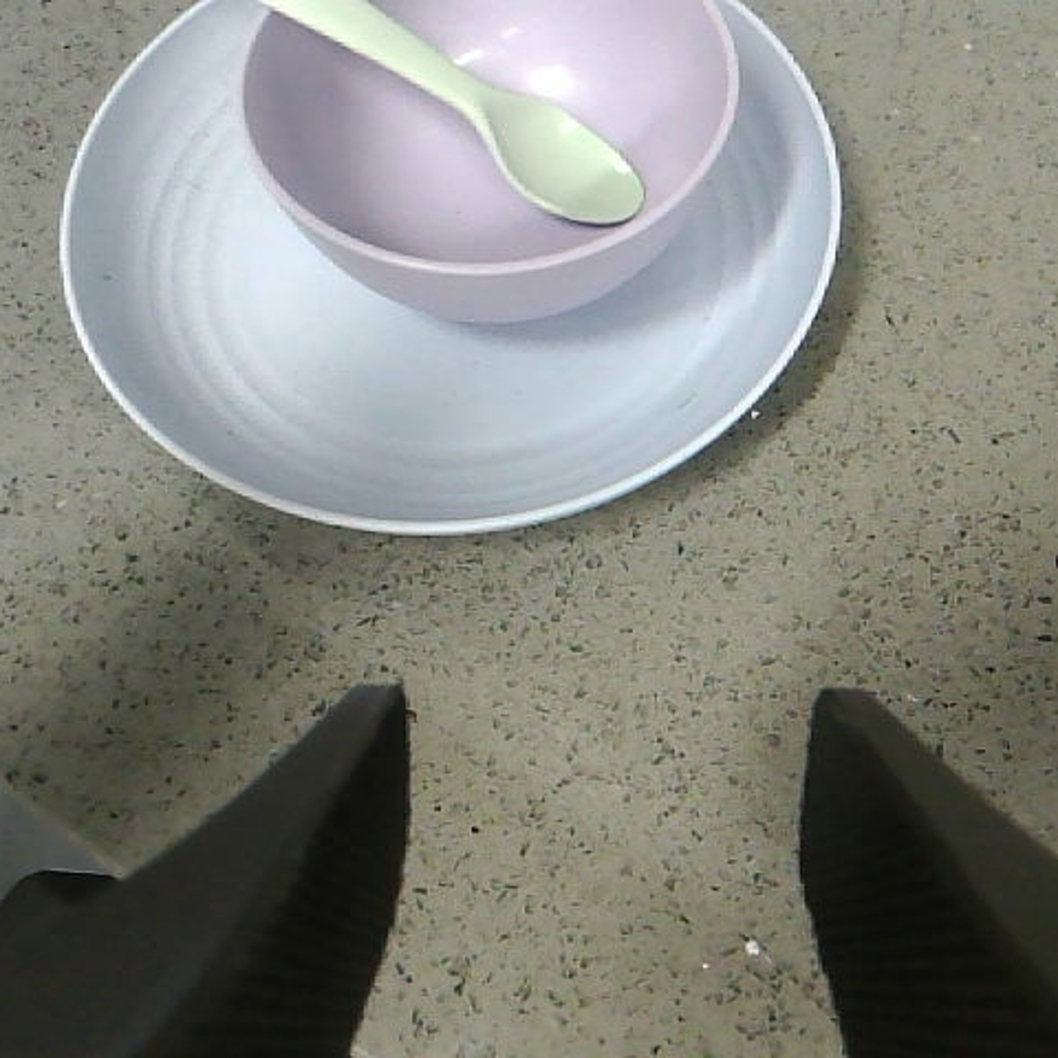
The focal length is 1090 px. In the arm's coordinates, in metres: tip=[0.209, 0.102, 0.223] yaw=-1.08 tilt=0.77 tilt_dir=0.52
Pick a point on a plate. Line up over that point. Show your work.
Plate: pixel (338, 406)
Going straight down, the gripper lands at: (612, 870)
Offset right in the picture ≈ -0.078 m
Offset up in the picture ≈ 0.120 m
Picture right, in the arm's axes = (cos(yaw), sin(yaw)) = (cos(-1.08), sin(-1.08)) = (0.471, -0.882)
Picture up, in the arm's axes = (-sin(yaw), cos(yaw)) = (0.882, 0.471)
Move = offset right × picture right + offset up × picture up = -0.078 × (0.471, -0.882) + 0.120 × (0.882, 0.471) = (0.069, 0.125) m
New position = tip + move = (0.209, 0.102) + (0.069, 0.125) = (0.278, 0.227) m
Distance to move = √(0.069² + 0.125²) = 0.143 m
Lined up to begin with (within 0.02 m)? 0.143 ≥ 0.02, so no
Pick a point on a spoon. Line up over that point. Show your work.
Spoon: pixel (549, 155)
Going straight down, the gripper lands at: (612, 870)
Offset right in the picture ≈ -0.023 m
Offset up in the picture ≈ 0.208 m
Picture right, in the arm's axes = (cos(yaw), sin(yaw)) = (cos(-1.08), sin(-1.08)) = (0.471, -0.882)
Picture up, in the arm's axes = (-sin(yaw), cos(yaw)) = (0.882, 0.471)
Move = offset right × picture right + offset up × picture up = -0.023 × (0.471, -0.882) + 0.208 × (0.882, 0.471) = (0.173, 0.118) m
New position = tip + move = (0.209, 0.102) + (0.173, 0.118) = (0.382, 0.220) m
Distance to move = √(0.173² + 0.118²) = 0.209 m
Lined up to begin with (within 0.02 m)? 0.209 ≥ 0.02, so no
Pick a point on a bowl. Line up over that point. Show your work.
Bowl: pixel (378, 170)
Going straight down, the gripper lands at: (612, 870)
Offset right in the picture ≈ -0.073 m
Offset up in the picture ≈ 0.198 m
Picture right, in the arm's axes = (cos(yaw), sin(yaw)) = (cos(-1.08), sin(-1.08)) = (0.471, -0.882)
Picture up, in the arm's axes = (-sin(yaw), cos(yaw)) = (0.882, 0.471)
Move = offset right × picture right + offset up × picture up = -0.073 × (0.471, -0.882) + 0.198 × (0.882, 0.471) = (0.140, 0.158) m
New position = tip + move = (0.209, 0.102) + (0.140, 0.158) = (0.349, 0.260) m
Distance to move = √(0.140² + 0.158²) = 0.211 m
Lined up to begin with (within 0.02 m)? 0.211 ≥ 0.02, so no
